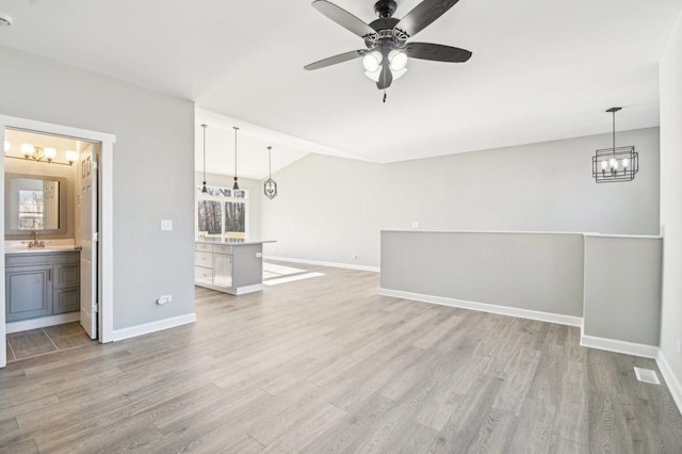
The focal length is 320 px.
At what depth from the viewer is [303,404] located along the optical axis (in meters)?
2.21

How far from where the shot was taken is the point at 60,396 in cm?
230

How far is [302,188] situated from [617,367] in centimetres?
835

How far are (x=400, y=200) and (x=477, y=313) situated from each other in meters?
3.98

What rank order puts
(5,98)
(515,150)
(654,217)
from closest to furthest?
(5,98)
(654,217)
(515,150)

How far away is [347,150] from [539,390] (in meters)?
5.47

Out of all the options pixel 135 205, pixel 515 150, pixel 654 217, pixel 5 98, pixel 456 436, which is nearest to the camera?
pixel 456 436

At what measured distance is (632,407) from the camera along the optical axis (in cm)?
221

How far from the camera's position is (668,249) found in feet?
9.04

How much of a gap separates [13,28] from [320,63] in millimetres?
2431

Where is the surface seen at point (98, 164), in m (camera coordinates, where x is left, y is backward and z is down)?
(2.54, -3.35, -0.65)

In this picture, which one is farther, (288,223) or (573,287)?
(288,223)

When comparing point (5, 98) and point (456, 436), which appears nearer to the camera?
point (456, 436)

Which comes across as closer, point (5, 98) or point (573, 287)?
point (5, 98)

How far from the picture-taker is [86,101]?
3.20m

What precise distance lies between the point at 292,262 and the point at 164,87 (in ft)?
22.3

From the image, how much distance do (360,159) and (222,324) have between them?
5.43 m

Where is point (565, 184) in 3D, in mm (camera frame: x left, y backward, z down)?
(-4137, -5895, -776)

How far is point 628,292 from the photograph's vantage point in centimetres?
318

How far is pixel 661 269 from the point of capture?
3002 millimetres

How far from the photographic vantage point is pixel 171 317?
12.7 feet

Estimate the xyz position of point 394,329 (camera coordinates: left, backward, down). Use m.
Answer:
(-0.64, -3.78, 1.22)

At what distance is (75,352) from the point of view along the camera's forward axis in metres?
3.10
